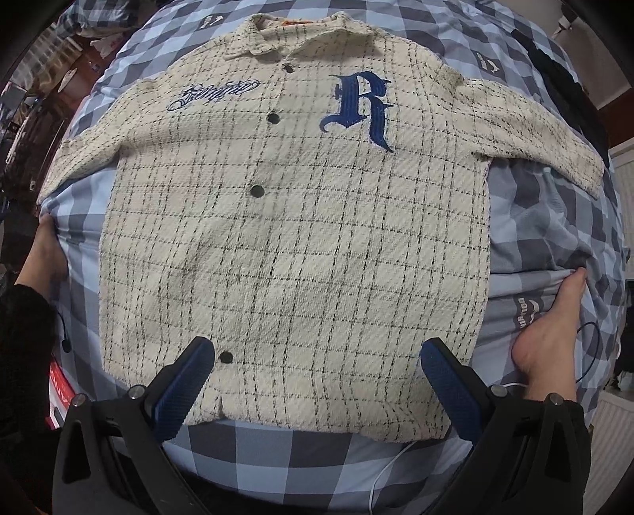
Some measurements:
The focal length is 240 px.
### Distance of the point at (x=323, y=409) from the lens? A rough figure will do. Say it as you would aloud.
Twenty-one centimetres

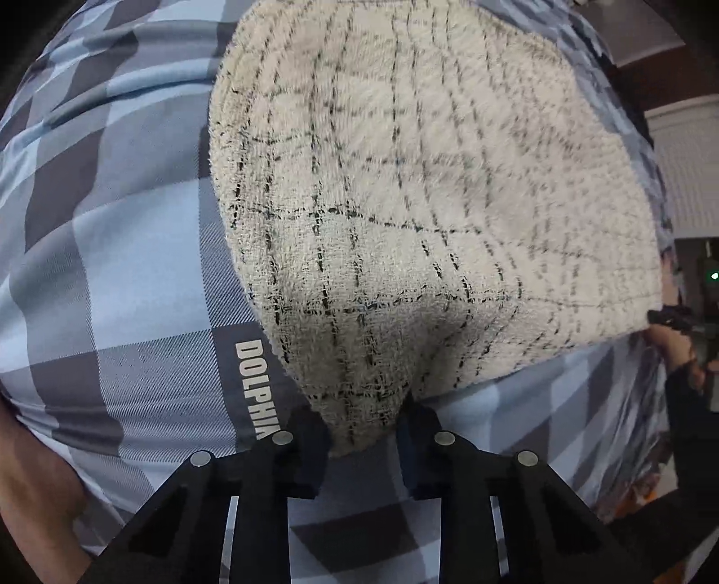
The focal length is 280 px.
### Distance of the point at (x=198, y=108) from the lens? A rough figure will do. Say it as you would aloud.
Ten centimetres

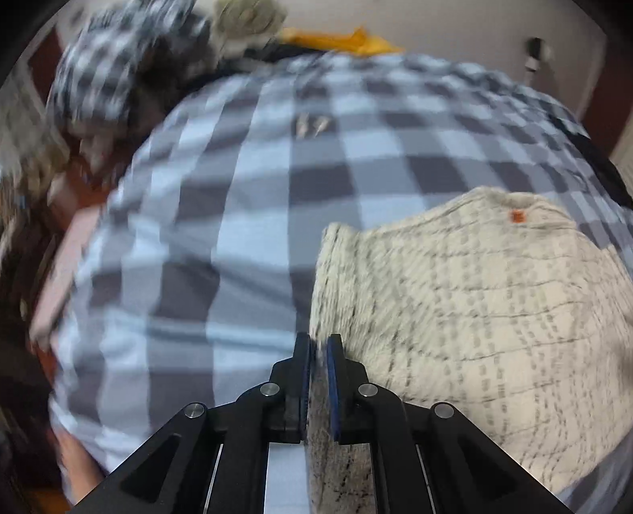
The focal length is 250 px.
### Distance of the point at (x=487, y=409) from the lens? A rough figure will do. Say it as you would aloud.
Twelve centimetres

